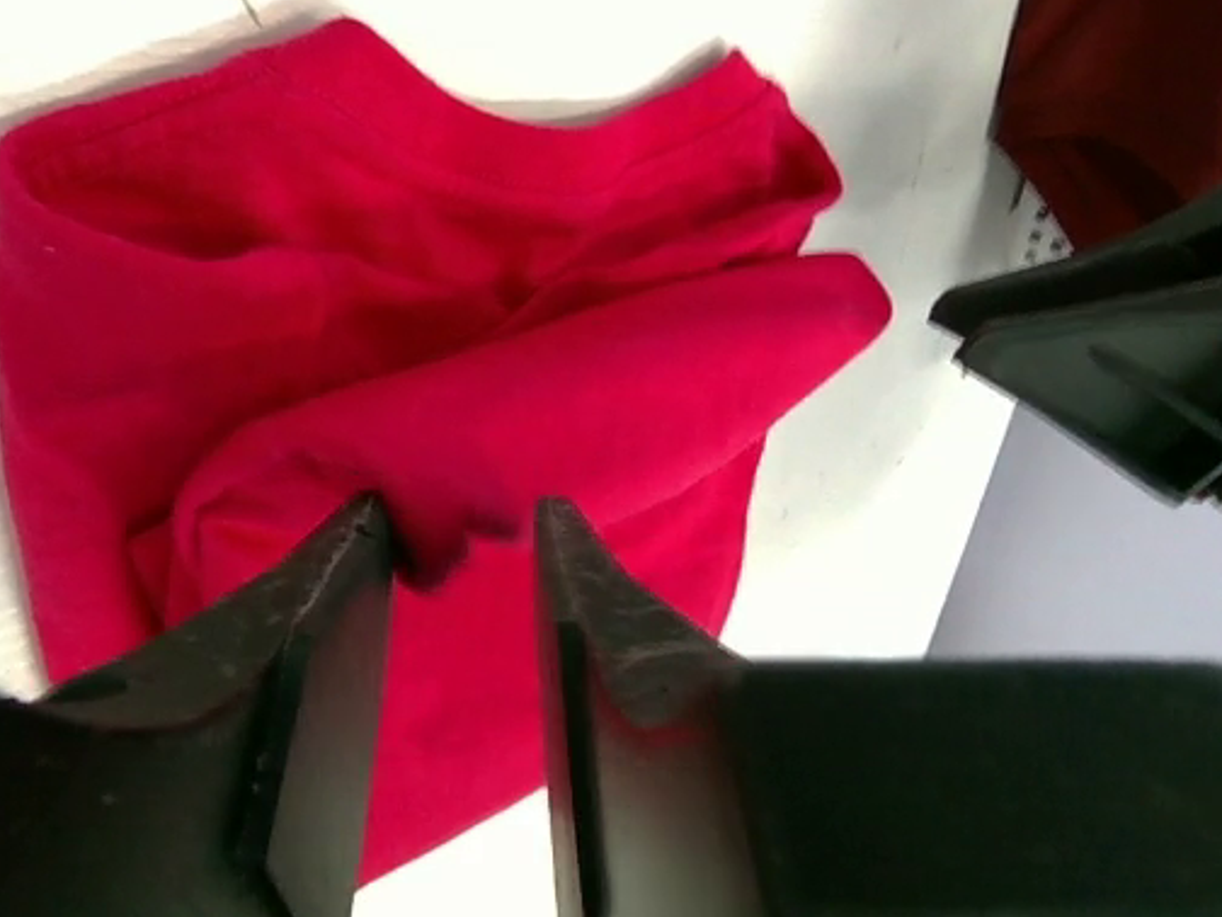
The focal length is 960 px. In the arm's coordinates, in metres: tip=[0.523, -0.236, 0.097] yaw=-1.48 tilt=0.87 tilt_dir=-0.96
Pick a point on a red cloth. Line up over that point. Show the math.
Red cloth: pixel (297, 282)
Going straight down, the gripper lands at: (303, 422)
Error right in the picture ≈ 0.012 m
Error up in the picture ≈ 0.019 m
Picture right, in the arm's axes = (cos(yaw), sin(yaw)) = (cos(-1.48), sin(-1.48)) = (0.091, -0.996)
Picture up, in the arm's axes = (-sin(yaw), cos(yaw)) = (0.996, 0.091)
Move = error right * picture right + error up * picture up = 0.012 * (0.091, -0.996) + 0.019 * (0.996, 0.091) = (0.020, -0.010) m
Target = tip + move = (0.523, -0.236) + (0.020, -0.010) = (0.543, -0.246) m
Distance to move = sqrt(0.020^2 + (-0.010)^2) = 0.022 m
Already lined up (within 0.02 m)? 0.022 >= 0.02, so no
